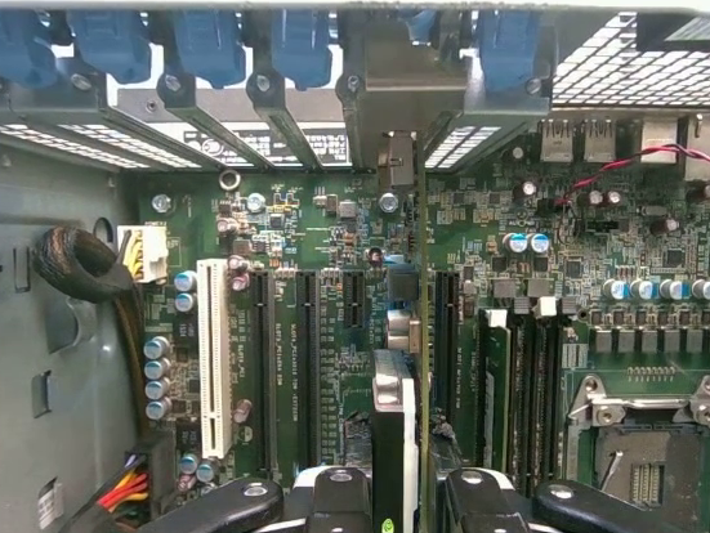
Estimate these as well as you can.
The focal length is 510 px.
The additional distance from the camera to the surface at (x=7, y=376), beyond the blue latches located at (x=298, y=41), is 5.5 cm.
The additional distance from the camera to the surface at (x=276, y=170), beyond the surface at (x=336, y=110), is 10.1 cm.
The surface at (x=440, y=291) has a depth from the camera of 22.4 cm.
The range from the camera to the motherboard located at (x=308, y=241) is 22.7 cm.
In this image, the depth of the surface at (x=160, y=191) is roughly 22.6 cm.
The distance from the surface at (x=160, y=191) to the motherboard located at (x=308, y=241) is 6.9 cm.
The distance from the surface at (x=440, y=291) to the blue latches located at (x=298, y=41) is 14.3 cm.
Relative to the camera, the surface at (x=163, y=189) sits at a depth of 22.6 cm.
